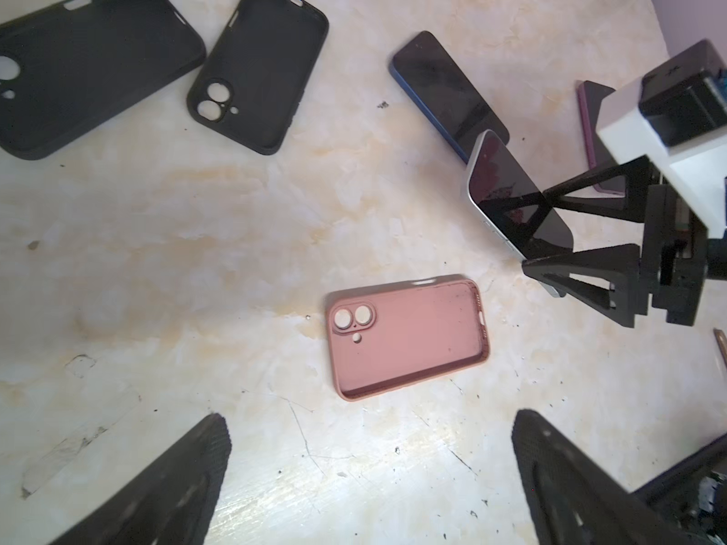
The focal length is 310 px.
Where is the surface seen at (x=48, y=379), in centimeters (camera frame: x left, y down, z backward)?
(19.0, 6.0, -19.0)

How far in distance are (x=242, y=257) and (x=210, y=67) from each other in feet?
0.49

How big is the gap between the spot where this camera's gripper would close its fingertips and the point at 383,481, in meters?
0.18

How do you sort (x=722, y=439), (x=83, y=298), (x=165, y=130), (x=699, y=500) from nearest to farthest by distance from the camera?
(x=83, y=298)
(x=165, y=130)
(x=699, y=500)
(x=722, y=439)

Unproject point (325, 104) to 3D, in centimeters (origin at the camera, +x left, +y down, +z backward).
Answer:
(3.5, -14.6, -27.5)

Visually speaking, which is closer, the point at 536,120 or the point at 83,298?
the point at 83,298

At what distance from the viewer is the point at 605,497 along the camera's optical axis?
63 mm

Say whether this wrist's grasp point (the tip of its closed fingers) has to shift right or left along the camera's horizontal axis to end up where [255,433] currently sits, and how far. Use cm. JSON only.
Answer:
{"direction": "left", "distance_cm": 7.7}

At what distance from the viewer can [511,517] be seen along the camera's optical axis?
275 mm

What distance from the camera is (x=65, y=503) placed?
0.608ft

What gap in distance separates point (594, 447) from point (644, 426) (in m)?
0.08

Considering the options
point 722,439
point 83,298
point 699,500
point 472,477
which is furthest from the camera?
point 722,439

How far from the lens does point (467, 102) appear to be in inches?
12.59

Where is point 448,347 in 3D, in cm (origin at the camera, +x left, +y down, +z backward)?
(-7.8, 6.3, -28.0)

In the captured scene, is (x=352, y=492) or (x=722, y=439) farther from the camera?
(x=722, y=439)

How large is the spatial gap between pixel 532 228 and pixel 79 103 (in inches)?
13.72

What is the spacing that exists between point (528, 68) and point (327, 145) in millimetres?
295

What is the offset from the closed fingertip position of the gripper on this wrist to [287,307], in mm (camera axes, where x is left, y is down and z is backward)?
(60, -22, -144)

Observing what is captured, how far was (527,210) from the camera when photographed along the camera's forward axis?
0.825ft

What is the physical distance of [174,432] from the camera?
206mm

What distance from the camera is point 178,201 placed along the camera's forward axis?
225 millimetres

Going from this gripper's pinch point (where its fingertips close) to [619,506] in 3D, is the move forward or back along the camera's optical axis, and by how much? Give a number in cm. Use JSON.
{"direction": "back", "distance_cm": 3.5}

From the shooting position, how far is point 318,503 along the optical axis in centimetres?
22.8

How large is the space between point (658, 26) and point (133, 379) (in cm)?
87.1

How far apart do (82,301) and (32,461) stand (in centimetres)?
8.6

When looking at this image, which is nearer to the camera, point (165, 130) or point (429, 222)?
point (165, 130)

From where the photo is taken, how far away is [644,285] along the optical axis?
179mm
